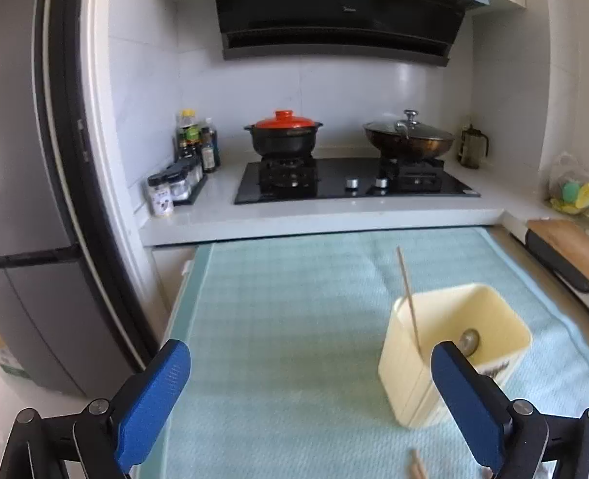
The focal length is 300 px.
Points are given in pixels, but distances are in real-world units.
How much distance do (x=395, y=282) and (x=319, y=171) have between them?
567mm

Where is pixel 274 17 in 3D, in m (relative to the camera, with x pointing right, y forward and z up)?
(-0.077, 0.818, 0.759)

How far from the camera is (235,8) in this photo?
76.6cm

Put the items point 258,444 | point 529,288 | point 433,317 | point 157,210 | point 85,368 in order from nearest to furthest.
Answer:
point 258,444 → point 433,317 → point 529,288 → point 157,210 → point 85,368

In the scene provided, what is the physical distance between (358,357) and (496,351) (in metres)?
0.207

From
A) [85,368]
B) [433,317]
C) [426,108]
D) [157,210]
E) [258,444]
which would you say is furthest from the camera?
[426,108]

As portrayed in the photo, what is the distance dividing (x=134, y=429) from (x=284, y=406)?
333 mm

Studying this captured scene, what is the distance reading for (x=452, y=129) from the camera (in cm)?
117.7

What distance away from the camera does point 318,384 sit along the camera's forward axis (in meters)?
0.381

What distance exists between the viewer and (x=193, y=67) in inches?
39.91

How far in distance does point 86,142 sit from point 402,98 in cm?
115.9

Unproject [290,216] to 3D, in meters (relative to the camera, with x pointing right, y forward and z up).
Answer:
(-0.011, 0.719, 0.055)

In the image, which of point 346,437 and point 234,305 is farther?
point 234,305

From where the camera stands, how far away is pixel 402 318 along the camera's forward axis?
0.331 meters

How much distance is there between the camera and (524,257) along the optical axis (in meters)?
0.615

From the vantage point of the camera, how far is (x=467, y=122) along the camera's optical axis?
115.6cm

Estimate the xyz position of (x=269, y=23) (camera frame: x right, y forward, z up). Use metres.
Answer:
(-0.094, 0.838, 0.748)

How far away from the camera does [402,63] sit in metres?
1.048

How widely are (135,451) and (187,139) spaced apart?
3.561 feet

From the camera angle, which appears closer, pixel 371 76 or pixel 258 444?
pixel 258 444

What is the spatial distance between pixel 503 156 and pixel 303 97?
0.844 m

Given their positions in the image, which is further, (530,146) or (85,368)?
(85,368)

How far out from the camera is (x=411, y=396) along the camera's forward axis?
0.282m
